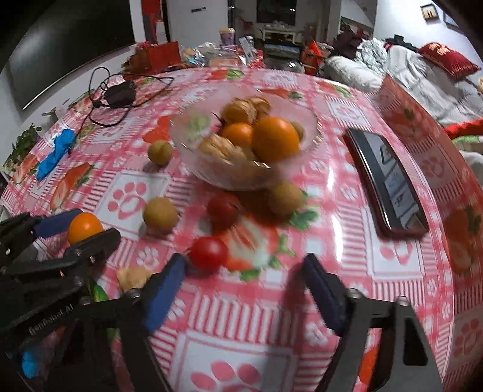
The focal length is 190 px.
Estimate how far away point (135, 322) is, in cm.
5.3
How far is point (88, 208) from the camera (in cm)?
14.4
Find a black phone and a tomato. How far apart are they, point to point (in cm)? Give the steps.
Black phone: at (400, 216), depth ≈ 12.8 cm
Tomato: at (208, 253), depth ≈ 10.5 cm
Difference across the image ≈ 16.7 cm
Depth difference = 12.8 − 10.5 = 2.3 cm
Distance = √(difference across the image² + depth difference²) = √(16.7² + 2.3²) = 16.9 cm
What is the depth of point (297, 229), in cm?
13.4
